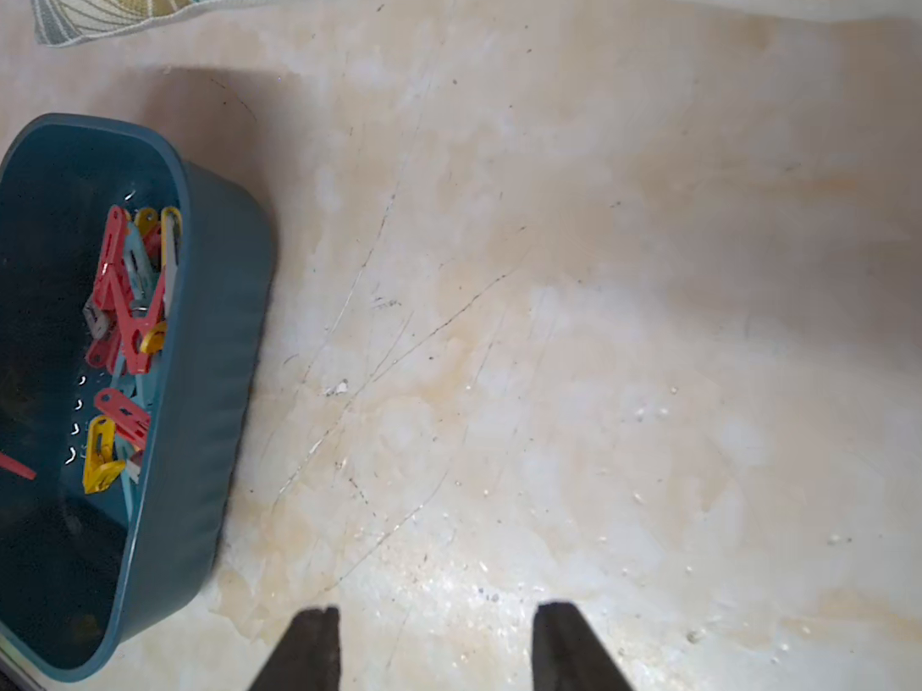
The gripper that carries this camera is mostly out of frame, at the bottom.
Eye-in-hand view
**how much left or right till im lined up with the yellow clothespin at pixel [104, 468]
A) right 19.1 centimetres
B) left 19.1 centimetres**
B

**If the hand keeps moving straight where it points, how far until the fingertips are level with the yellow clothespin at pixel [104, 468]?
A) 19.4 centimetres
B) 28.1 centimetres**
A

